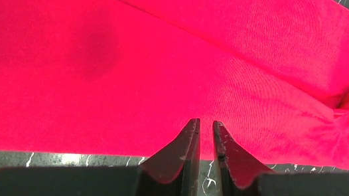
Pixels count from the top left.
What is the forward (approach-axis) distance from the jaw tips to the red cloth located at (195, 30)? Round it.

about 9 centimeters

